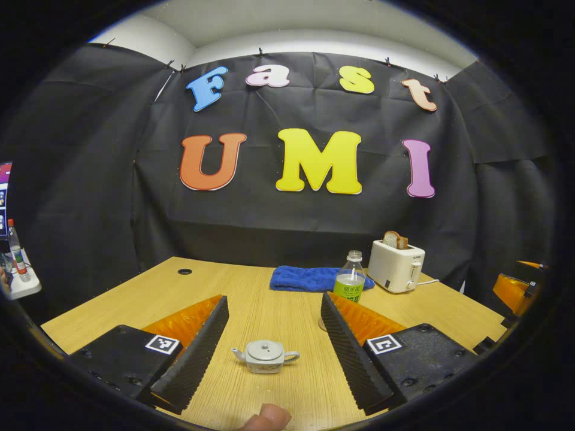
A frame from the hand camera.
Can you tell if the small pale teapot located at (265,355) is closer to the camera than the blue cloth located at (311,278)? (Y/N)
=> Y
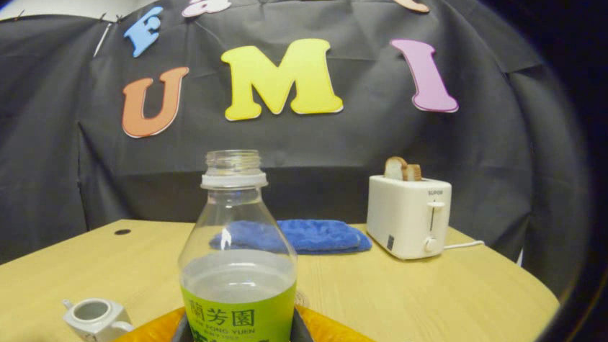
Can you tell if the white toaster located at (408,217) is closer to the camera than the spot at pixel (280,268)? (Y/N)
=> N
